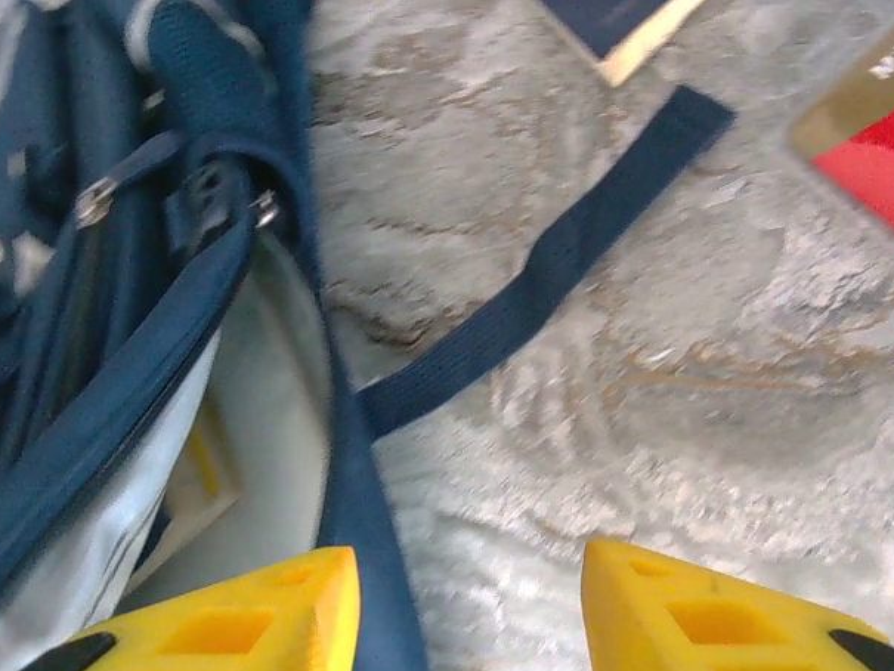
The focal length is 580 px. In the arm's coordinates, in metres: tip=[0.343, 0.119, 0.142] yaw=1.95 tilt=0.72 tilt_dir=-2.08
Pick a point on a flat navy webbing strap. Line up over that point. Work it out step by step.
Flat navy webbing strap: at (551, 265)
Spot straight below the gripper: (644, 482)
Gap right in the picture ~ -0.029 m
Gap up in the picture ~ 0.081 m
Picture right, in the arm's axes = (cos(yaw), sin(yaw)) = (cos(1.95), sin(1.95)) = (-0.370, 0.929)
Picture up, in the arm's axes = (-sin(yaw), cos(yaw)) = (-0.929, -0.370)
Move = gap right * picture right + gap up * picture up = -0.029 * (-0.370, 0.929) + 0.081 * (-0.929, -0.370) = (-0.065, -0.057) m
Goal = tip + move = (0.343, 0.119) + (-0.065, -0.057) = (0.278, 0.062) m
Distance to move = sqrt((-0.065)**2 + (-0.057)**2) = 0.086 m
Lined up already (within 0.02 m)? 0.086 >= 0.02, so no
